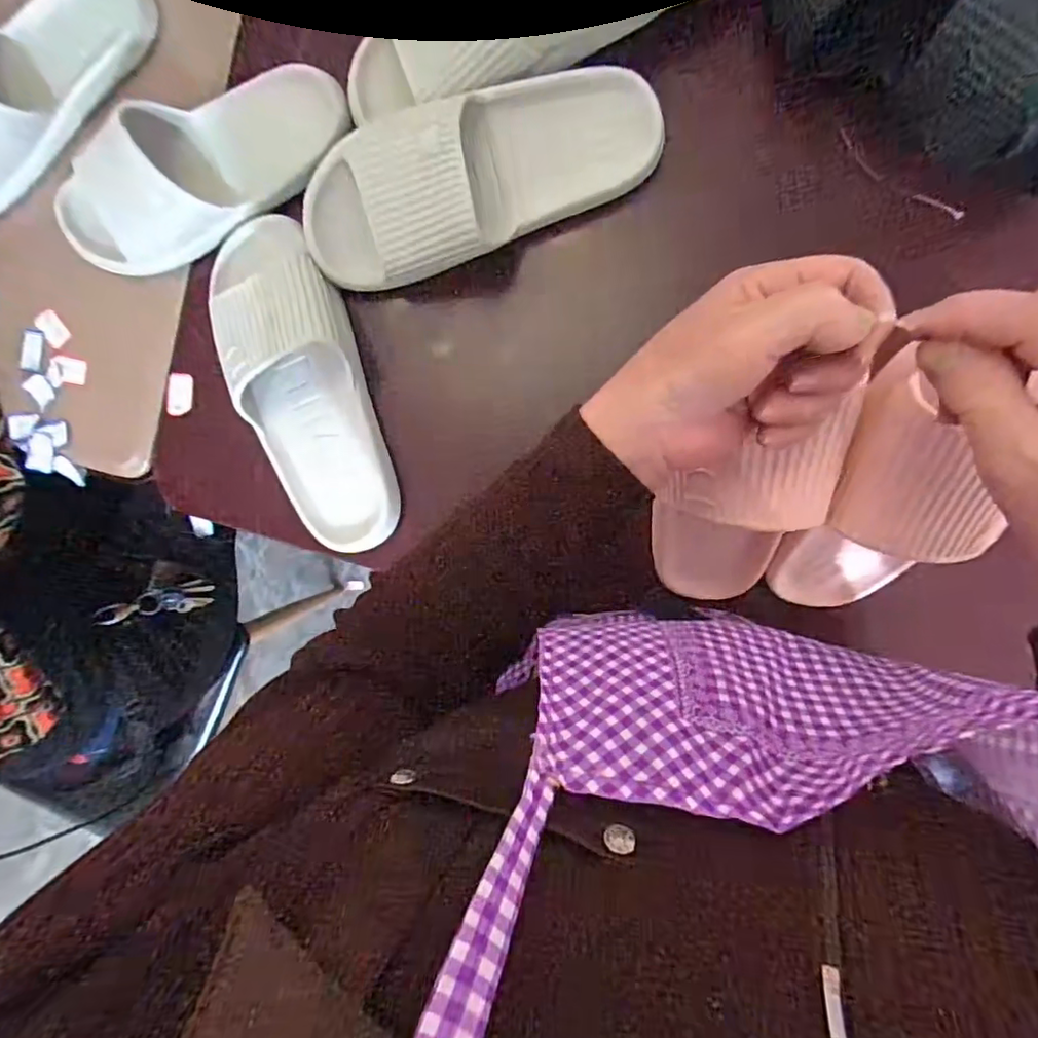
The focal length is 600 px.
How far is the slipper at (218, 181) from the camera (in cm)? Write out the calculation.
Edge pixels: (69, 244), (330, 75)
Real size parallel to the image plane ≈ 25.1 cm
Size in pixels = √((330 − 69)² + (244 − 75)²) = 311 px
Distance from the camera = focal length × real size ÷ size in pixels = 600 × 25.1 ÷ 311 = 48.4 cm
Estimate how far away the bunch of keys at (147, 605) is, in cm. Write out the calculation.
Edge pixels: (94, 614), (214, 595)
Real size parallel to the image plane ≈ 15.9 cm
Size in pixels = √((214 − 94)² + (614 − 595)²) = 121 px
Distance from the camera = focal length × real size ÷ size in pixels = 600 × 15.9 ÷ 121 = 78.8 cm
